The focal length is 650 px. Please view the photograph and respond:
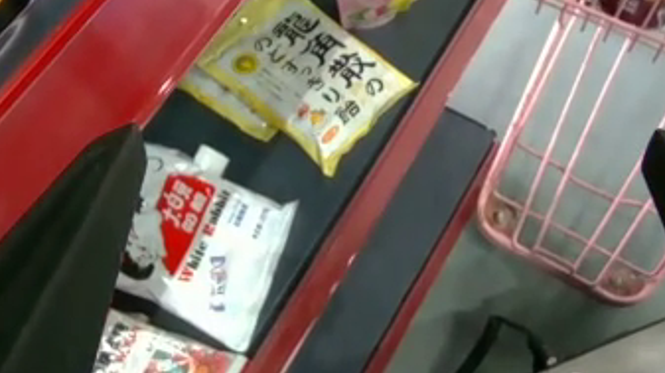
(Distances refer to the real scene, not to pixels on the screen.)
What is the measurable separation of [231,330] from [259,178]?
147 mm

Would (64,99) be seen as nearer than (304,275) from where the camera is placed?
Yes

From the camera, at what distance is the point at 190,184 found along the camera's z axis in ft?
1.922

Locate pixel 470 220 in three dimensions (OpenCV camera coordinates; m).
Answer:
(0.230, 0.057, 1.073)

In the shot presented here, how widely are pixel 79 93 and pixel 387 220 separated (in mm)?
843

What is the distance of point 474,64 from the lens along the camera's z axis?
44.52 inches

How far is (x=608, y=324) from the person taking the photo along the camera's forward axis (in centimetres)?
100.6

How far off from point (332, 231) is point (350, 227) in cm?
2.2

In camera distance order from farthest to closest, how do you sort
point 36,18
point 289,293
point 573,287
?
1. point 573,287
2. point 289,293
3. point 36,18

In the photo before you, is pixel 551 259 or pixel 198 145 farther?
pixel 551 259

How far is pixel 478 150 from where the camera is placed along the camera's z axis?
1.053 metres

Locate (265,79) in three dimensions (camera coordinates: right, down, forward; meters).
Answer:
(-0.065, -0.104, 0.641)

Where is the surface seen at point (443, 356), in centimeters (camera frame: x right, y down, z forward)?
(17.4, 26.7, 101.6)

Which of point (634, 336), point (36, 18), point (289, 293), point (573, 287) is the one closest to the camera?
point (36, 18)

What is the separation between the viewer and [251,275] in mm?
577

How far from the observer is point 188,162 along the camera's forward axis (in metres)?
0.599

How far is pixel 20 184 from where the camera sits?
0.187m

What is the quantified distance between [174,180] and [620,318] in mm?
755

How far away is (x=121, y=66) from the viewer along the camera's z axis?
0.202 meters

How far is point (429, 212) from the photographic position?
1.021 m

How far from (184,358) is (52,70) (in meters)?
0.407

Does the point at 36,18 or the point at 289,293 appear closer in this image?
the point at 36,18

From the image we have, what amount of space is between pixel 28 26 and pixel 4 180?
0.043m
